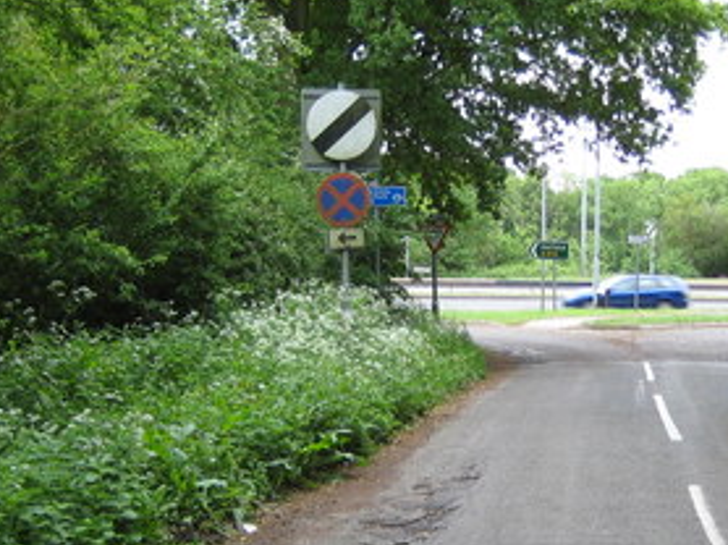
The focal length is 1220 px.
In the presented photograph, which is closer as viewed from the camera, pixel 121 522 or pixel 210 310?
pixel 121 522

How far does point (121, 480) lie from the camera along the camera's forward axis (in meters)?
7.04

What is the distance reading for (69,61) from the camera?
12966 millimetres

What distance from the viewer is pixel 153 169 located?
14681 mm

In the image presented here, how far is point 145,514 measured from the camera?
6.90 meters

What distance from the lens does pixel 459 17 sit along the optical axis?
22569 millimetres

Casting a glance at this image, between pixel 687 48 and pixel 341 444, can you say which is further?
pixel 687 48

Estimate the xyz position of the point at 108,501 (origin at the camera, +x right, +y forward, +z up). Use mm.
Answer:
(-1375, 6681, -1247)

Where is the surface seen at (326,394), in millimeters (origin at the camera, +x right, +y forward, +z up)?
(-346, 11354, -1137)

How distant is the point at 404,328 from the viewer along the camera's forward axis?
1809 cm

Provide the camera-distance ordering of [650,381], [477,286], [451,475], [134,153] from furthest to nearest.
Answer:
[477,286]
[650,381]
[134,153]
[451,475]

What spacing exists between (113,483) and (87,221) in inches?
299

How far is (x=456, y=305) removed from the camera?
2072 inches

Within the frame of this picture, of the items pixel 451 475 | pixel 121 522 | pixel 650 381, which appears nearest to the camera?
pixel 121 522

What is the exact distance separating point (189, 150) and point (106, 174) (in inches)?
73.7

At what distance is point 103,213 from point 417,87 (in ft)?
31.0

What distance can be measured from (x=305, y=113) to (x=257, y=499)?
5970 mm

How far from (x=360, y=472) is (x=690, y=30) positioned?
17258 millimetres

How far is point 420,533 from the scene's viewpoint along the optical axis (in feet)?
25.8

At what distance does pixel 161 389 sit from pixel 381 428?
2203 millimetres

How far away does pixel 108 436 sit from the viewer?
7.87m

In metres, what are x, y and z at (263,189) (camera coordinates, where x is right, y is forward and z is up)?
(-1.43, 17.99, 1.16)

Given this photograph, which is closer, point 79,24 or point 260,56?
point 79,24
